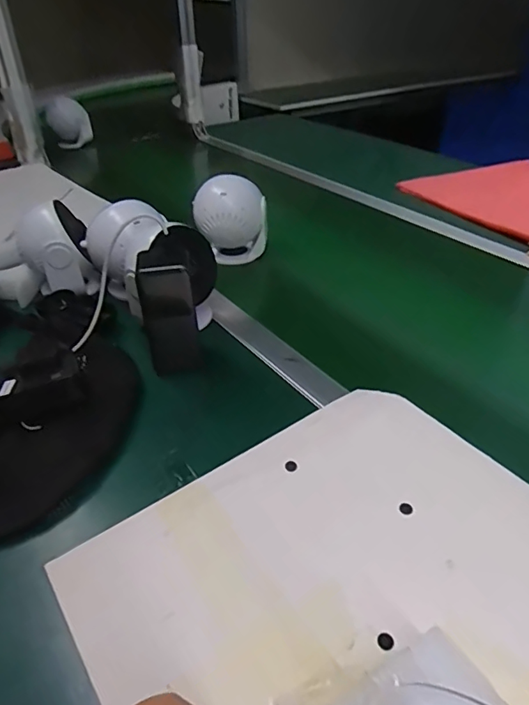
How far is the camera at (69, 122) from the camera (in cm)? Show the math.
Edge pixels: (55, 97), (82, 147)
Real size ≈ 15.8 cm
Size in the image = √((82 - 55)² + (147 - 97)²) = 57 px
Focal length ≈ 510 px
Depth = focal length · real size / size in the image = 510 · 15.8 / 57 = 141.4 cm
